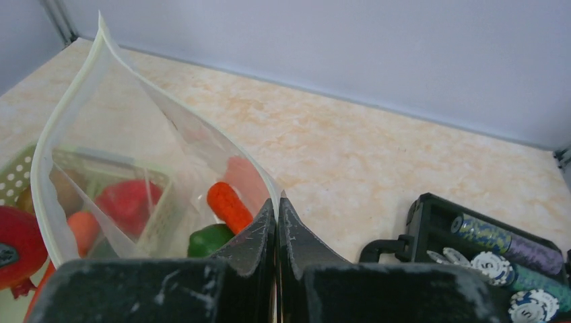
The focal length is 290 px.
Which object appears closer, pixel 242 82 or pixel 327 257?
pixel 327 257

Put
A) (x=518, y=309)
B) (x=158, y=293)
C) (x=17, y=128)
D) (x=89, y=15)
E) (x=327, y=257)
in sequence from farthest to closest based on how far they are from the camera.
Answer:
(x=89, y=15) > (x=17, y=128) > (x=518, y=309) > (x=327, y=257) > (x=158, y=293)

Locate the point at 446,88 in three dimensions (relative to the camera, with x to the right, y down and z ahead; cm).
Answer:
(33.4, -15.6, 60.1)

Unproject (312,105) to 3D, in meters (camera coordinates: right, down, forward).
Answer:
(0.058, -0.123, 0.625)

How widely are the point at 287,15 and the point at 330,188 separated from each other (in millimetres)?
341

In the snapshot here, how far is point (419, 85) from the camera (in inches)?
24.07

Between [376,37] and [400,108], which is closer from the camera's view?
[376,37]

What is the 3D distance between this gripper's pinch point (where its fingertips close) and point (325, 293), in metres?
0.117

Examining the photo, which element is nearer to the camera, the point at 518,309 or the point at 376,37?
the point at 518,309

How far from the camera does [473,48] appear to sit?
1.728ft

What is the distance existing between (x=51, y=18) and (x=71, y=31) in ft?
0.136

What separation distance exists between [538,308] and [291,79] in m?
0.572

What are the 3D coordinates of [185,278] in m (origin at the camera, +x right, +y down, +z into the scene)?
(-0.011, 0.013, 0.032)

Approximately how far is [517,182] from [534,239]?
0.179 metres

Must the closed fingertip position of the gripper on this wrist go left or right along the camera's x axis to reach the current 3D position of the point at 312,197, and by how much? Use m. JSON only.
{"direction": "right", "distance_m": 0.048}

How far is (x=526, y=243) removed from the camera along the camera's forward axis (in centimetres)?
40.2

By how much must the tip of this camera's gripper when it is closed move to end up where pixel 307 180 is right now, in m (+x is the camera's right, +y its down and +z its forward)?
(0.042, 0.008, 0.358)

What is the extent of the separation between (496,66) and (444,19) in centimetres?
14.6

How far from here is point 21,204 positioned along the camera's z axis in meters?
0.369

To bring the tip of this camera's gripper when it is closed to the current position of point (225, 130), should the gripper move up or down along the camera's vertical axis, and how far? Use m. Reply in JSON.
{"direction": "up", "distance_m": 0.083}

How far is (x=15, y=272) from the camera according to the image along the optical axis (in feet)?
0.795

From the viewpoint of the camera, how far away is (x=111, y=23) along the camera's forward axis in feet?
2.169

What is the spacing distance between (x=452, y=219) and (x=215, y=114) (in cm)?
45.5

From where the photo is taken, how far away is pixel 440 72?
1.894 ft

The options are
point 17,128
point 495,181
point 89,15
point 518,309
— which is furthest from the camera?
point 89,15

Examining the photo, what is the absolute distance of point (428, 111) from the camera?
0.650 metres

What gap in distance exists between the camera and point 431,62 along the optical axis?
1.854ft
